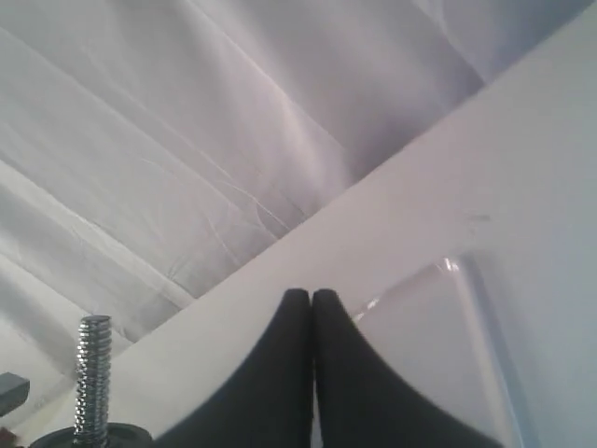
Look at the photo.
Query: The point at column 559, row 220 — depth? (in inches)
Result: 17.4 in
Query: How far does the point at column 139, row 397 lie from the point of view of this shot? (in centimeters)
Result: 75.5 cm
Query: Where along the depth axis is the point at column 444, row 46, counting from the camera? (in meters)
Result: 0.725 m
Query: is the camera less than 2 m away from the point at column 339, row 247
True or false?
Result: true
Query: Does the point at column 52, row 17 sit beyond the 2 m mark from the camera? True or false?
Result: false
